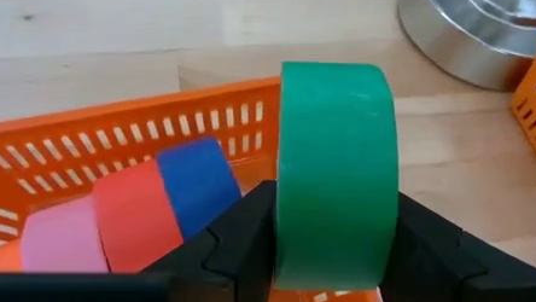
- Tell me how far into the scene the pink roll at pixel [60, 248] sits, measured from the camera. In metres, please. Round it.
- approx. 0.13 m
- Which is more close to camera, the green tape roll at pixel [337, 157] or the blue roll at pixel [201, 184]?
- the green tape roll
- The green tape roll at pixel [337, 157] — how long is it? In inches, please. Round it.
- approx. 2 in
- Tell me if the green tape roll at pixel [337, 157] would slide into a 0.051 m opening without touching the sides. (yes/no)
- yes
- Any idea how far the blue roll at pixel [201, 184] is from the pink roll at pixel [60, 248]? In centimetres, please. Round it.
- approx. 5 cm
